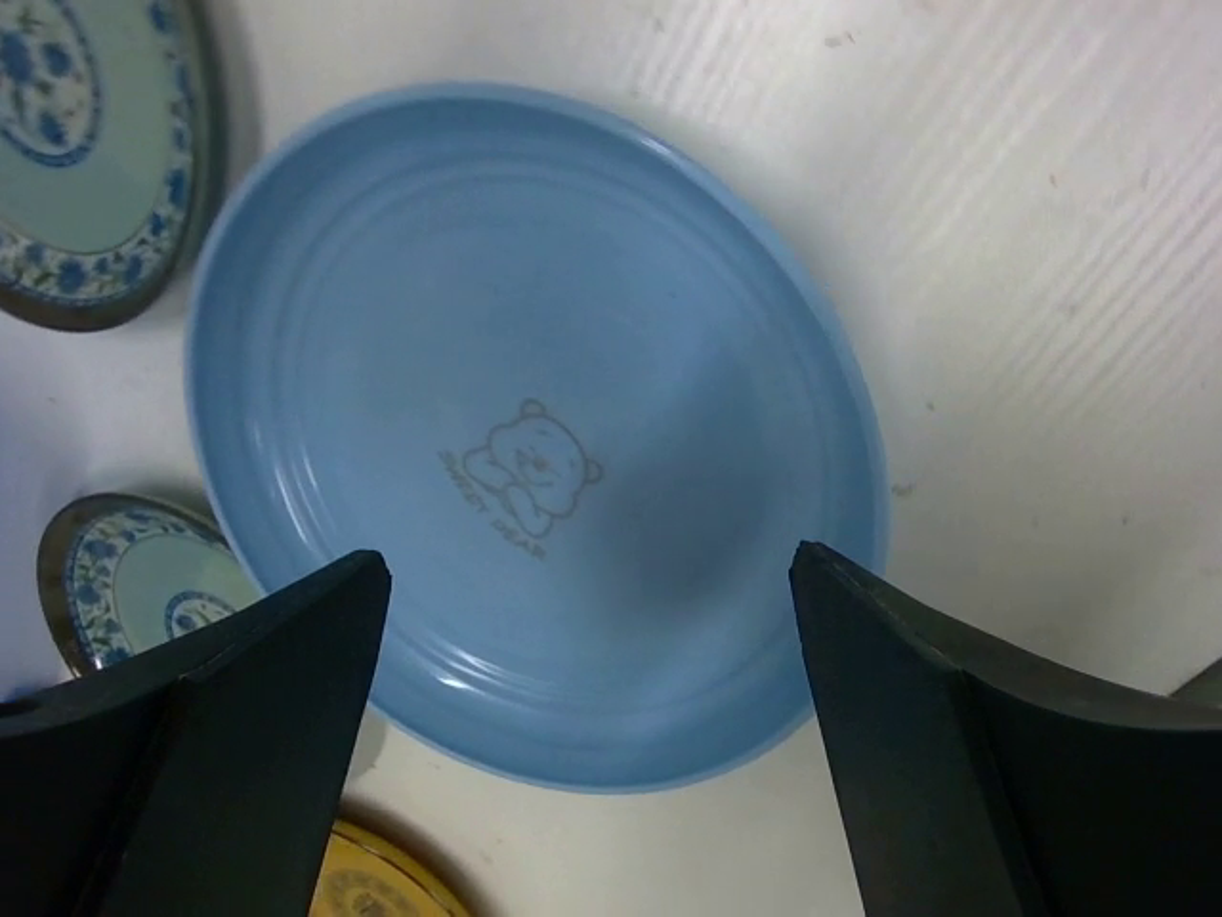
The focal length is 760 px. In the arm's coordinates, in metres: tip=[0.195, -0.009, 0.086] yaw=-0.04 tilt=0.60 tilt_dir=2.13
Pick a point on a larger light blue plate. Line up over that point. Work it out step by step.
Larger light blue plate: at (503, 352)
Spot straight below the gripper: (685, 447)
Error right in the image ≈ -0.053 m
Error up in the image ≈ 0.023 m
Image right, in the arm's axes = (cos(yaw), sin(yaw)) = (cos(-0.04), sin(-0.04)) = (0.999, -0.040)
Image up, in the arm's axes = (-sin(yaw), cos(yaw)) = (0.040, 0.999)
Move = error right * image right + error up * image up = -0.053 * (0.999, -0.040) + 0.023 * (0.040, 0.999) = (-0.052, 0.025) m
Goal = tip + move = (0.195, -0.009) + (-0.052, 0.025) = (0.143, 0.016) m
Length of the move = sqrt((-0.052)^2 + 0.025^2) = 0.058 m
Lined up to begin with (within 0.02 m)? 0.058 >= 0.02, so no
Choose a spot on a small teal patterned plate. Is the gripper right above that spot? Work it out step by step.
Small teal patterned plate: at (138, 574)
Spot straight below the gripper: (685, 447)
Error right in the image ≈ -0.229 m
Error up in the image ≈ -0.081 m
Image right, in the arm's axes = (cos(yaw), sin(yaw)) = (cos(-0.04), sin(-0.04)) = (0.999, -0.040)
Image up, in the arm's axes = (-sin(yaw), cos(yaw)) = (0.040, 0.999)
Move = error right * image right + error up * image up = -0.229 * (0.999, -0.040) + (-0.081) * (0.040, 0.999) = (-0.232, -0.072) m
Goal = tip + move = (0.195, -0.009) + (-0.232, -0.072) = (-0.037, -0.081) m
Length of the move = sqrt((-0.232)^2 + (-0.072)^2) = 0.243 m
Lined up (within 0.02 m)? 0.243 >= 0.02, so no
